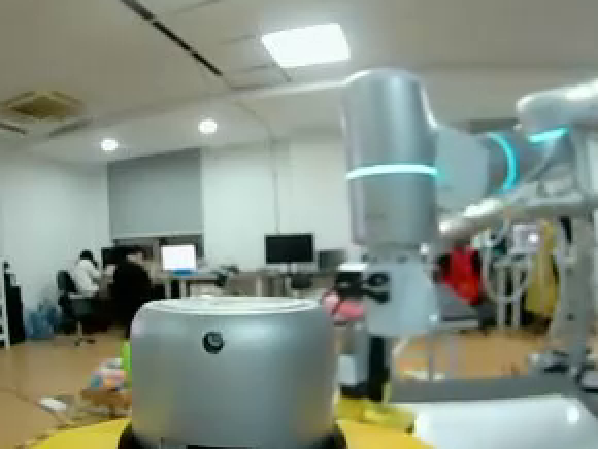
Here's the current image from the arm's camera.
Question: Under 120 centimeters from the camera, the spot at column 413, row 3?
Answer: no

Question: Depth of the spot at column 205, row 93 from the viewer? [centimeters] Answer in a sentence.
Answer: Along the camera's viewing axis, the spot at column 205, row 93 is 413.2 centimeters out.

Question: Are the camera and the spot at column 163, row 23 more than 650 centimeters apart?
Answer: no

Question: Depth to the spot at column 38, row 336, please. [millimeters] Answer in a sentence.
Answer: The estimated depth of the spot at column 38, row 336 from the camera is 4514 millimeters.

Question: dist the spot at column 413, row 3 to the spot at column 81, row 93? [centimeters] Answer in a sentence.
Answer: The spot at column 81, row 93 lies at a distance from the spot at column 413, row 3 of about 303.1 centimeters.

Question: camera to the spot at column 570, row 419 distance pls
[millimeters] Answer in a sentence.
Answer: The distance between the lens and the spot at column 570, row 419 is 523 millimeters.

